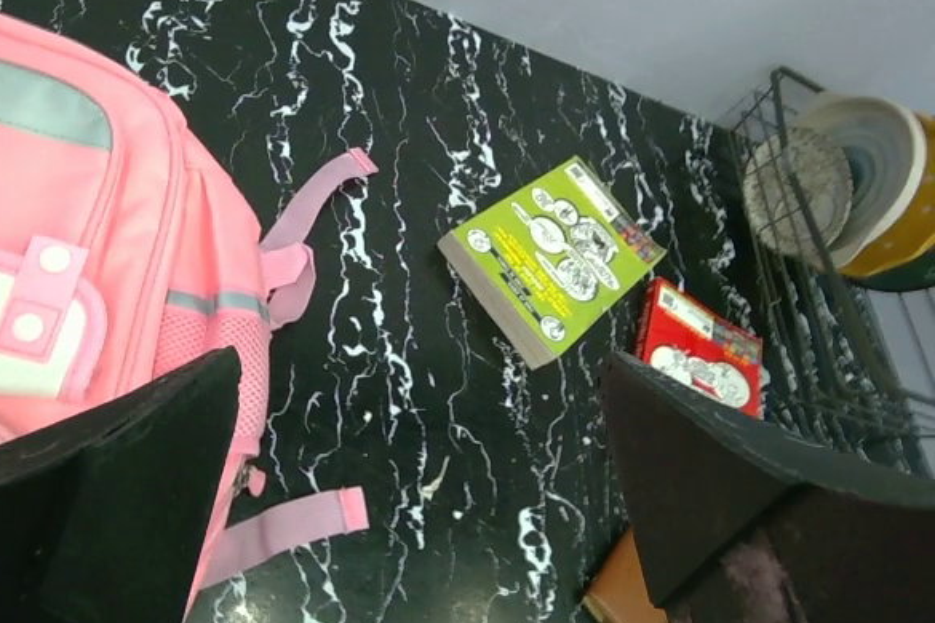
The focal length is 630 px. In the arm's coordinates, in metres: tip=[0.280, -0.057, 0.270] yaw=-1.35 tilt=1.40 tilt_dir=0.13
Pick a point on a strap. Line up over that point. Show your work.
Strap: pixel (322, 515)
Going straight down, the gripper lands at: (215, 515)
Error right in the picture ≈ 0.060 m
Error up in the picture ≈ 0.004 m
Picture right, in the arm's axes = (cos(yaw), sin(yaw)) = (cos(-1.35), sin(-1.35)) = (0.219, -0.976)
Picture up, in the arm's axes = (-sin(yaw), cos(yaw)) = (0.976, 0.219)
Move = error right · picture right + error up · picture up = 0.060 · (0.219, -0.976) + 0.004 · (0.976, 0.219) = (0.017, -0.058) m
Goal = tip + move = (0.280, -0.057) + (0.017, -0.058) = (0.297, -0.115) m
Distance to move = √(0.017² + (-0.058)²) = 0.060 m
Lined up before moving (within 0.02 m)? 0.060 ≥ 0.02, so no
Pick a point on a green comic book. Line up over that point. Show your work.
Green comic book: pixel (553, 254)
Going straight down, the gripper lands at: (215, 515)
Error right in the picture ≈ 0.242 m
Error up in the picture ≈ 0.228 m
Picture right, in the arm's axes = (cos(yaw), sin(yaw)) = (cos(-1.35), sin(-1.35)) = (0.219, -0.976)
Picture up, in the arm's axes = (-sin(yaw), cos(yaw)) = (0.976, 0.219)
Move = error right · picture right + error up · picture up = 0.242 · (0.219, -0.976) + 0.228 · (0.976, 0.219) = (0.276, -0.186) m
Goal = tip + move = (0.280, -0.057) + (0.276, -0.186) = (0.556, -0.243) m
Distance to move = √(0.276² + (-0.186)²) = 0.333 m
Lined up before moving (within 0.02 m)? 0.333 ≥ 0.02, so no
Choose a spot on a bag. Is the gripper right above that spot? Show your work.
Bag: pixel (88, 254)
Going straight down, the gripper lands at: (215, 515)
Error right in the picture ≈ -0.093 m
Error up in the picture ≈ 0.101 m
Picture right, in the arm's axes = (cos(yaw), sin(yaw)) = (cos(-1.35), sin(-1.35)) = (0.219, -0.976)
Picture up, in the arm's axes = (-sin(yaw), cos(yaw)) = (0.976, 0.219)
Move = error right · picture right + error up · picture up = -0.093 · (0.219, -0.976) + 0.101 · (0.976, 0.219) = (0.078, 0.113) m
Goal = tip + move = (0.280, -0.057) + (0.078, 0.113) = (0.358, 0.056) m
Distance to move = √(0.078² + 0.113²) = 0.137 m
Lined up (within 0.02 m)? 0.137 ≥ 0.02, so no
